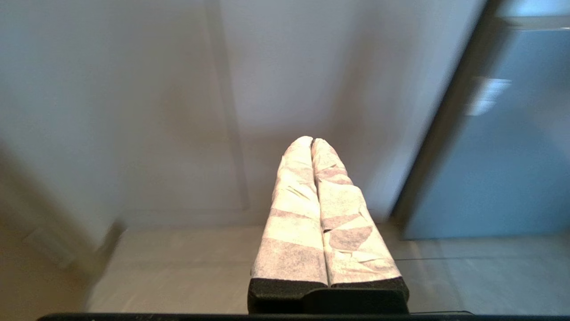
- Tell me if the spot at (162, 273) is nearer to the camera than 20 inches. Return a boolean.
= False
- What's the range from the camera to the spot at (180, 65)? [inches]
= 24.9
- Please report the distance between the lens and the spot at (220, 152). [inches]
= 32.8
- Which is closer to where the photo was taken from, the spot at (207, 139) or the spot at (530, 292)?
= spot at (207, 139)
- Say the depth of the spot at (168, 133). [inches]
= 30.4
- distance camera the spot at (60, 258)
[inches]
= 30.6
